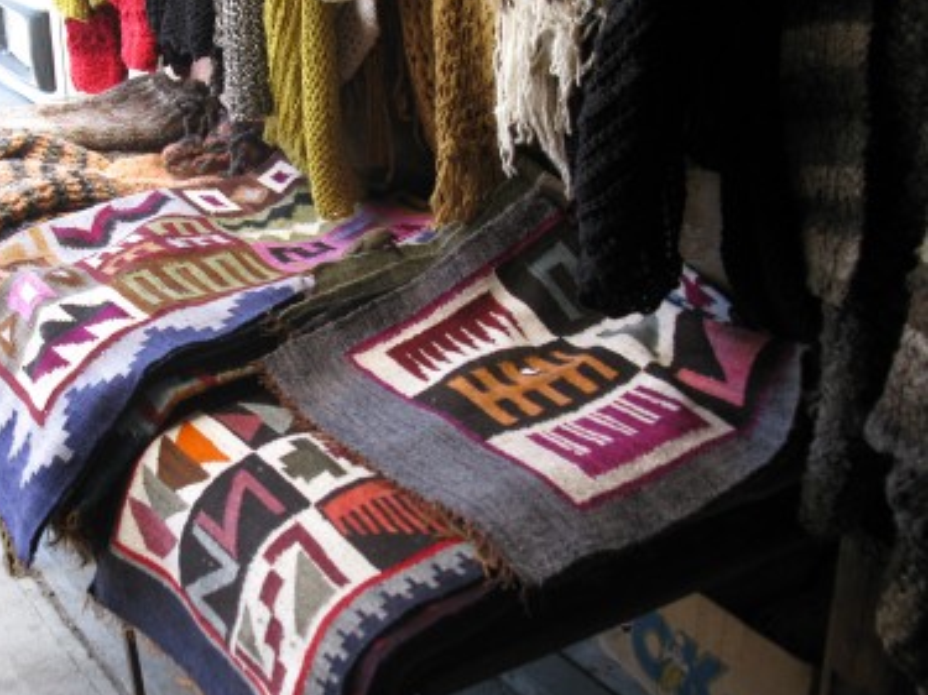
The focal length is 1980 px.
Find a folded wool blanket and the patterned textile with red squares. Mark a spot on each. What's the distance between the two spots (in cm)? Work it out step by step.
Folded wool blanket: at (548, 394), depth ≈ 257.6 cm
Patterned textile with red squares: at (273, 570), depth ≈ 238.7 cm
Difference across the image ≈ 41.1 cm
Depth difference = 257.6 − 238.7 = 18.9 cm
Distance = √(difference across the image² + depth difference²) = √(41.1² + 18.9²) = 45.2 cm
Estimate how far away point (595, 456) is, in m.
2.444
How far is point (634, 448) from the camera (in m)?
2.445
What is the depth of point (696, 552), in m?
2.453
